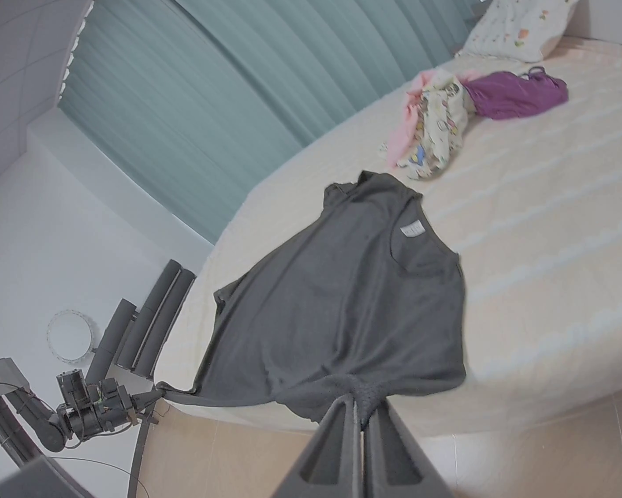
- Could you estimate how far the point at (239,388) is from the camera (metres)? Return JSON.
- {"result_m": 0.378}
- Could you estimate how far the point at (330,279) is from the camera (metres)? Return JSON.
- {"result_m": 0.380}
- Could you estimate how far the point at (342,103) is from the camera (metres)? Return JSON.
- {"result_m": 1.513}
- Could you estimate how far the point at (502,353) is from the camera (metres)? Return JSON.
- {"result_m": 0.144}
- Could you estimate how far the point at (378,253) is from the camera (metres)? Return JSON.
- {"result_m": 0.340}
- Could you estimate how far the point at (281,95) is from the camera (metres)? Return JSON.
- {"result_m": 1.550}
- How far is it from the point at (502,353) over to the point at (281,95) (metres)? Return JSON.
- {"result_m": 1.900}
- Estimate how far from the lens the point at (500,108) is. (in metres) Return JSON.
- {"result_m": 0.330}
